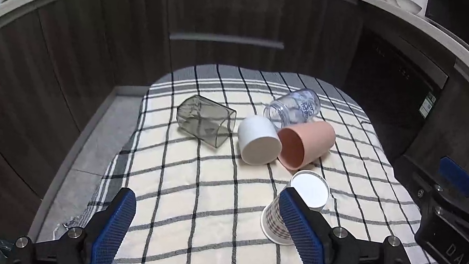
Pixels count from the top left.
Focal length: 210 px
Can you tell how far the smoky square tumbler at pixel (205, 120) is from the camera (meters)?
The depth is 0.350 m.
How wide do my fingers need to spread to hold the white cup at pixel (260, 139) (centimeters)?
About 6.5 cm, judging by the image.
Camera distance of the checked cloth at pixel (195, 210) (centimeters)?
About 28.9 cm from the camera.
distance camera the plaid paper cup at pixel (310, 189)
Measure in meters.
0.212 m, roughly.
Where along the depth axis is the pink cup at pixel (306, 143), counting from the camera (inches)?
About 11.9 in.
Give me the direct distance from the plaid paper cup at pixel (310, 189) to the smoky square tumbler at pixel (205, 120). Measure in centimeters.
roughly 20.1 cm
